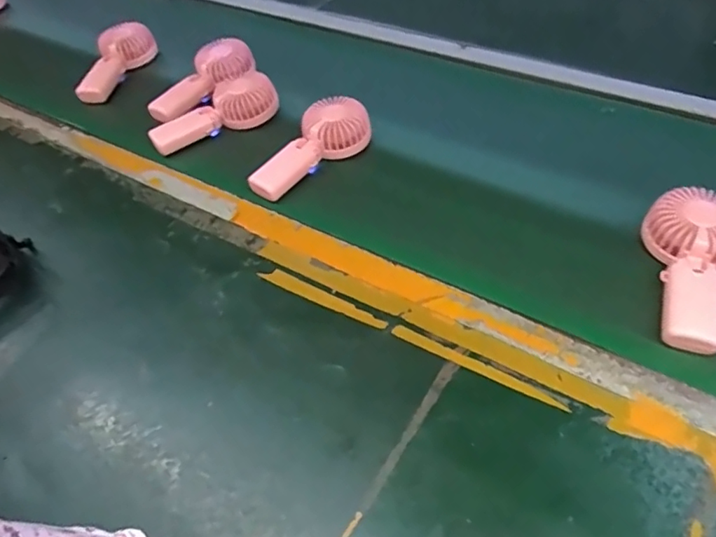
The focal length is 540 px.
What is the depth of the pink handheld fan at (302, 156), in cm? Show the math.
Opposite edges: (247, 180), (366, 110)
Actual size ≈ 17.6 cm
Apparent size = √((366 - 247)² + (180 - 110)²) = 138 px
Distance from the camera = focal length · actual size / apparent size = 540 · 17.6 / 138 = 68.9 cm
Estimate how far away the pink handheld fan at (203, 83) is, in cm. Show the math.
Opposite edges: (148, 110), (248, 46)
Actual size ≈ 18.0 cm
Apparent size = √((248 - 148)² + (110 - 46)²) = 119 px
Distance from the camera = focal length · actual size / apparent size = 540 · 18.0 / 119 = 81.7 cm
